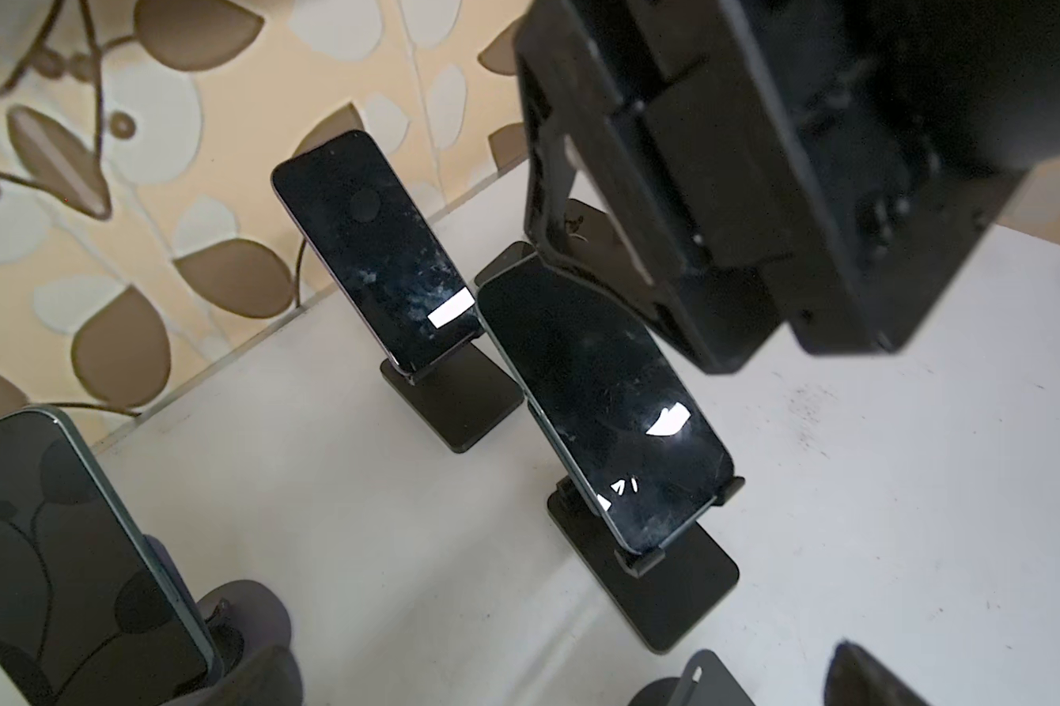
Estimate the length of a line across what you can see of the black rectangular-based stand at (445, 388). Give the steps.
Real size ≈ 7.0 cm
Edge pixels: (418, 414), (482, 353)
Apparent size = √((482 − 418)² + (414 − 353)²) = 88 px
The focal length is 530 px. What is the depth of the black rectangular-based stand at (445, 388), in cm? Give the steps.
Distance = focal length × real size / apparent size = 530 × 7.0 / 88 = 42.2 cm
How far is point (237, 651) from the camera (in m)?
0.319
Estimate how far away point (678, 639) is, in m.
0.303
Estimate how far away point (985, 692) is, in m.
0.278
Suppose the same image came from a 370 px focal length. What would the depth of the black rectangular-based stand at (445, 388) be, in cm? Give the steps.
Distance = focal length × real size / apparent size = 370 × 7.0 / 88 = 29.4 cm
